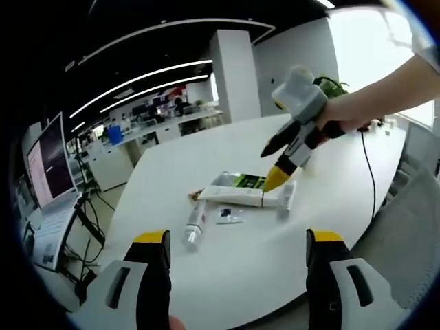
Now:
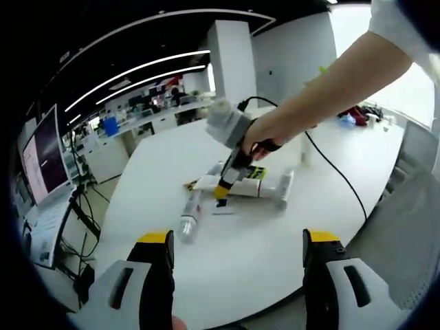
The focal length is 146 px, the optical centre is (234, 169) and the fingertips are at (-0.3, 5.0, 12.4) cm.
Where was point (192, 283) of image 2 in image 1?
[195, 290]
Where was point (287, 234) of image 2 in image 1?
[290, 242]
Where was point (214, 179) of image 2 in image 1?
[219, 189]
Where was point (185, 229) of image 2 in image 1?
[190, 238]
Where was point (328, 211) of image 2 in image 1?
[331, 218]
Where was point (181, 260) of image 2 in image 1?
[185, 267]
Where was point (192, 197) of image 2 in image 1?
[197, 207]
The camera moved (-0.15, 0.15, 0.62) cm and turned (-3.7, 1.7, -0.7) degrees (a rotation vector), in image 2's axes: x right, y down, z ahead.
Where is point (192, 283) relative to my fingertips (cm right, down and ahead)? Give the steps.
In image 1: (195, 290)
Lens distortion: too large to triangulate
Estimated depth: about 16.8 cm
Right of the camera: about -6.5 cm
Down from the camera: about 17.7 cm
Offset = (right, down, depth) - fingertips = (-6.5, 17.7, 16.8) - (-0.3, 5.0, 12.4) = (-6.2, 12.7, 4.4) cm
Would closing now pinch that exact spot? no
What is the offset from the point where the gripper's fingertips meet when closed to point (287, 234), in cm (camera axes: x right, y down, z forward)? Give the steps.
In image 1: (290, 242)
Lens distortion: too large to triangulate
Estimated depth: about 22.6 cm
Right of the camera: about 9.2 cm
Down from the camera: about 11.5 cm
Offset = (right, down, depth) - fingertips = (9.2, 11.5, 22.6) - (-0.3, 5.0, 12.4) = (9.5, 6.5, 10.2) cm
Would closing now pinch that exact spot? no
